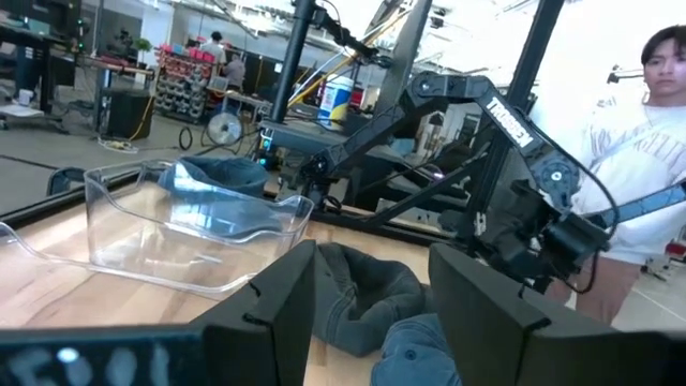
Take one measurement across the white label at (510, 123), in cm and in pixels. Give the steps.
Real span ≈ 8.7 cm
Edge pixels: (490, 101), (528, 144)
Span in the image = √((528 - 490)² + (144 - 101)²) = 57 px
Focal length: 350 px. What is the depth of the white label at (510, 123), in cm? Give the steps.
Distance from the camera = focal length × real span / span in the image = 350 × 8.7 / 57 = 53.4 cm
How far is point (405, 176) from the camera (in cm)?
79.2
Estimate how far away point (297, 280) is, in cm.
7.7
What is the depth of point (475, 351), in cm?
7.8
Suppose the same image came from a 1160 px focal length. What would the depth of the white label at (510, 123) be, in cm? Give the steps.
Distance from the camera = focal length × real span / span in the image = 1160 × 8.7 / 57 = 177.1 cm
